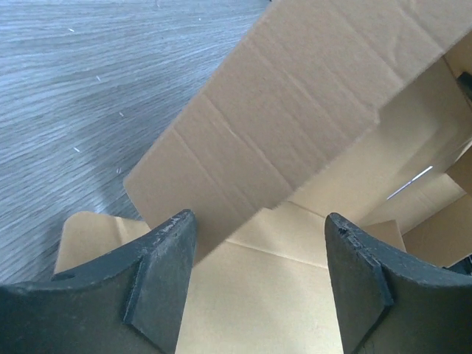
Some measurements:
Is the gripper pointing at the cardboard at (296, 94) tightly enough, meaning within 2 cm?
no

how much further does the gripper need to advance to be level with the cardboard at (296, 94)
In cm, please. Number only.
2.6

